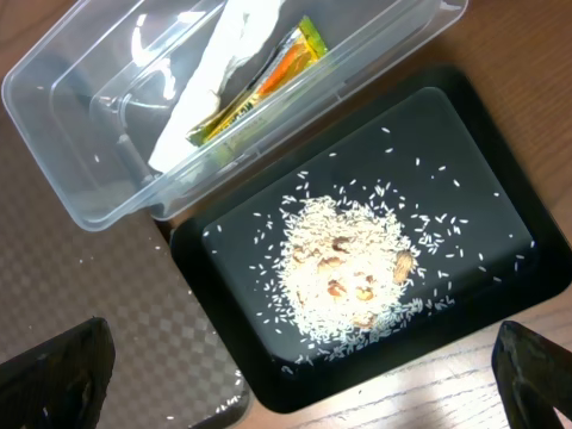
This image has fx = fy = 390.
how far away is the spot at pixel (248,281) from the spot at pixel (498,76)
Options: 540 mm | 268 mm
268 mm
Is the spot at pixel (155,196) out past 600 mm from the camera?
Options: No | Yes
No
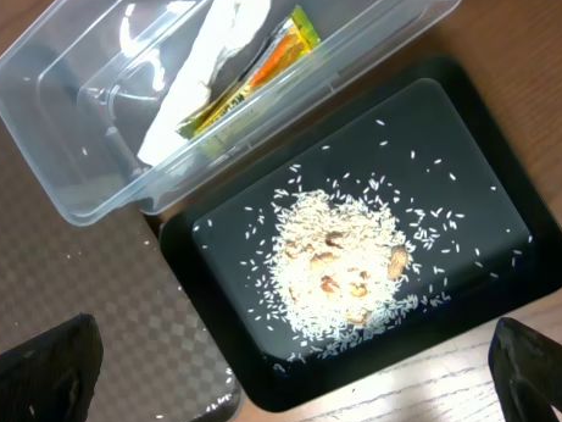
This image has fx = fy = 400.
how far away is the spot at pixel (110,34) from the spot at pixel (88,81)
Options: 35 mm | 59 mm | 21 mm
59 mm
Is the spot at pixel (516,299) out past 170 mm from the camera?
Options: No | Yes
Yes
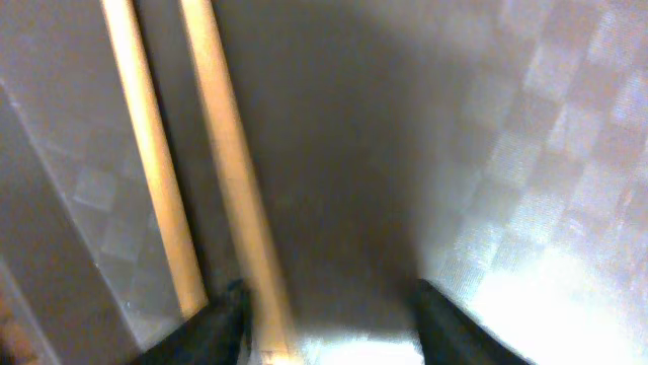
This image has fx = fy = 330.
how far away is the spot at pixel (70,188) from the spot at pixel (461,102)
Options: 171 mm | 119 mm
119 mm
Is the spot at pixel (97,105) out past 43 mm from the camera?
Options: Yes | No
Yes
